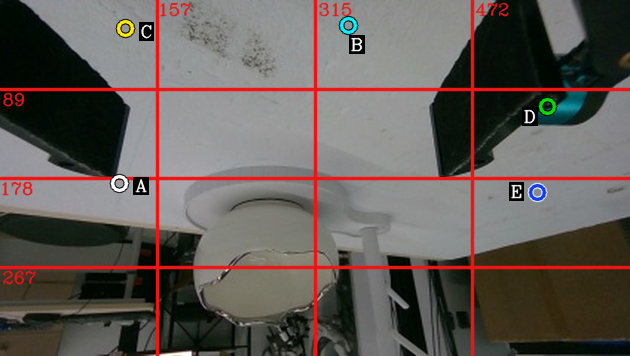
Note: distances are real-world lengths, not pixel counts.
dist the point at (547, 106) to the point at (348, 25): 0.118 metres.
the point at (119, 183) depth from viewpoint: 0.282 metres.
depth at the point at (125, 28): 0.146 metres.
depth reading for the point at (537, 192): 0.376 metres.
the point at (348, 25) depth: 0.155 metres.
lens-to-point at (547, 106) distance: 0.057 metres.
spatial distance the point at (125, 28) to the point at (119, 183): 0.177 metres.
